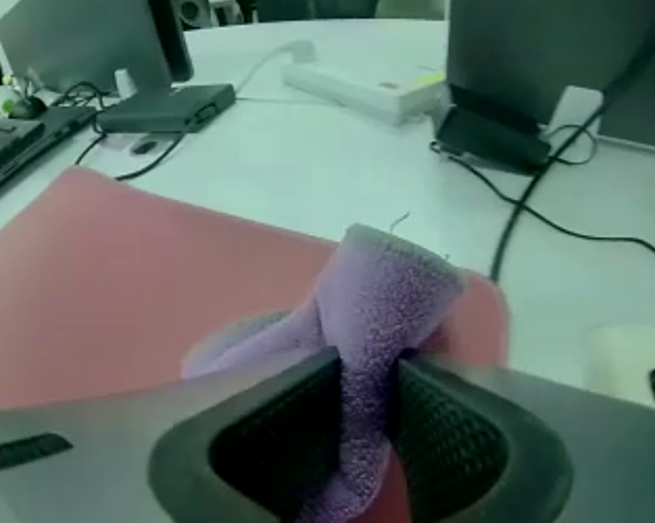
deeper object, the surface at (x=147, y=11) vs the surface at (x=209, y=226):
surface at (x=147, y=11)
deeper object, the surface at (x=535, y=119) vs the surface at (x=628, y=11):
surface at (x=535, y=119)
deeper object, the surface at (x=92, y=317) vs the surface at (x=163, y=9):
surface at (x=163, y=9)
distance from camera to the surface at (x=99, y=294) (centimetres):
19.1
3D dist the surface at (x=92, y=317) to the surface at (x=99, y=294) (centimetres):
1.7
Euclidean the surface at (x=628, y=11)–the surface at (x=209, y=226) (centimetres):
34.7
